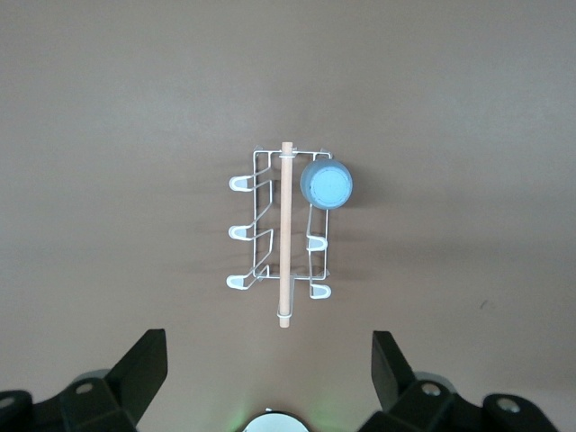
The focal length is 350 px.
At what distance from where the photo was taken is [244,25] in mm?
567

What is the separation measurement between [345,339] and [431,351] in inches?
6.59

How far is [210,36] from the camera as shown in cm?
57.3

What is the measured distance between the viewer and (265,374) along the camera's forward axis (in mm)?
694

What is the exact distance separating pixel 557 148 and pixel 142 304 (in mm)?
796

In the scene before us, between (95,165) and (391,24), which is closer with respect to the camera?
(391,24)

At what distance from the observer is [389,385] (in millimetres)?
125

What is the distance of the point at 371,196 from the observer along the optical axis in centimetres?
61.3

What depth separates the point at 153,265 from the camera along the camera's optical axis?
659 millimetres

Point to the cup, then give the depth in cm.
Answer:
[326,182], 44.9 cm

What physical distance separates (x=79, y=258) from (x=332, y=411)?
0.58 m

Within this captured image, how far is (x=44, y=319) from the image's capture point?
2.276 feet

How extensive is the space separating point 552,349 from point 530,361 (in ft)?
0.14

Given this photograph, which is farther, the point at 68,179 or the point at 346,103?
the point at 68,179

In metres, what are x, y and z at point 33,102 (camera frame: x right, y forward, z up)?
(-0.453, 0.608, 0.207)

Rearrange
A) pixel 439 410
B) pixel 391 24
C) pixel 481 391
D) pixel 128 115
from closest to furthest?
pixel 439 410 → pixel 391 24 → pixel 128 115 → pixel 481 391

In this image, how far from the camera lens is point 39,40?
1.926 feet

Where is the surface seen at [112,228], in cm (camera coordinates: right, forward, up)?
(-33.2, 64.8, -1.5)

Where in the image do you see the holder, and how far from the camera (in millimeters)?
[285,235], 455 millimeters
